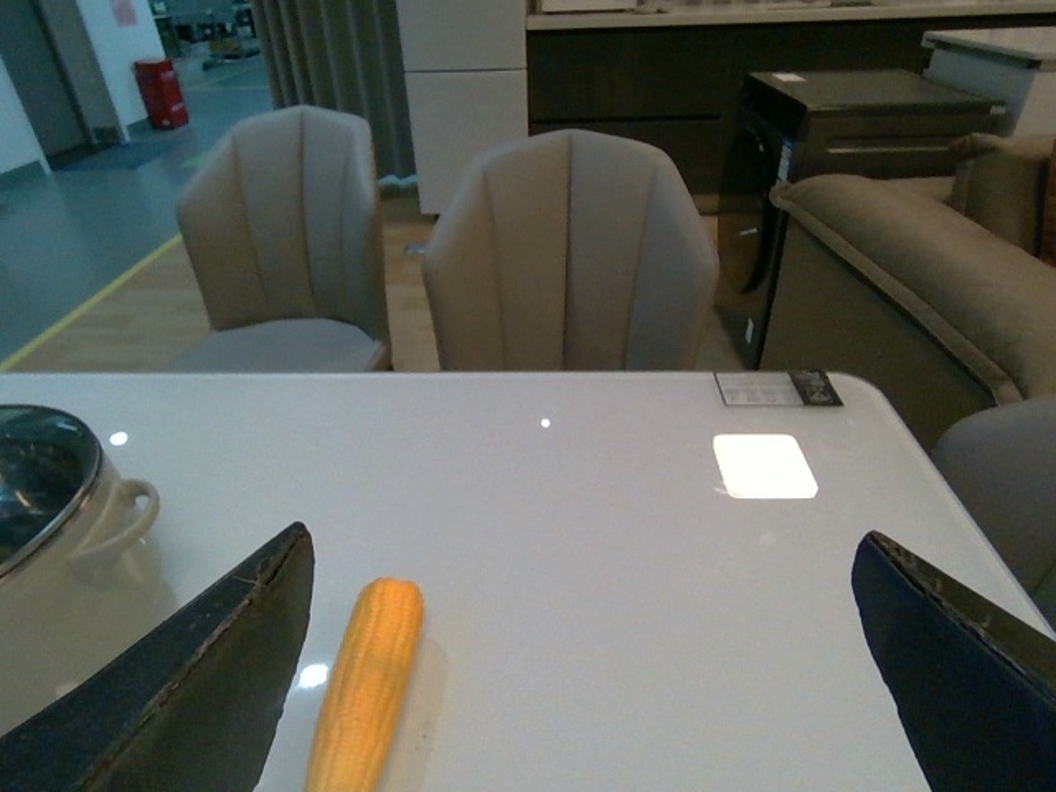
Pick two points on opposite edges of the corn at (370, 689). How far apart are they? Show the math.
Physical size ≈ 4.5 cm
Edge pixels: (331, 679), (401, 698)
Size in pixels = √((401 - 331)² + (698 - 679)²) = 73 px
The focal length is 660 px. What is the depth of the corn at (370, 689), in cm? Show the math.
Depth = focal length · physical size / size in pixels = 660 · 4.5 / 73 = 40.7 cm
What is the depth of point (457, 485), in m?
0.658
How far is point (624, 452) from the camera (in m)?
0.702
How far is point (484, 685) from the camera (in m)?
0.460
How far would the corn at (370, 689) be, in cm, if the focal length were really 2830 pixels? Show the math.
Depth = focal length · physical size / size in pixels = 2830 · 4.5 / 73 = 174.5 cm
